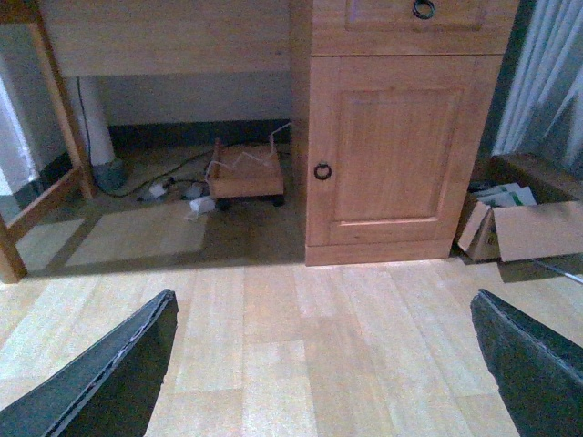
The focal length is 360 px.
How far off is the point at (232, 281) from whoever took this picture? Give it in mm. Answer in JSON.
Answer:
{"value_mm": 942}
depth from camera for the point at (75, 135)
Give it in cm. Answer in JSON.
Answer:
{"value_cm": 124.1}
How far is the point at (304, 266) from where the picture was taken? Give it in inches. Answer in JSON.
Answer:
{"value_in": 38.8}
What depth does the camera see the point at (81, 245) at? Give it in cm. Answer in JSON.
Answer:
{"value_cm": 111.2}
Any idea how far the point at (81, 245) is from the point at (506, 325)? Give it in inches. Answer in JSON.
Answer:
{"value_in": 49.0}
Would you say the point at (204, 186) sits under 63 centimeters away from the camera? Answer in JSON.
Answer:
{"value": false}
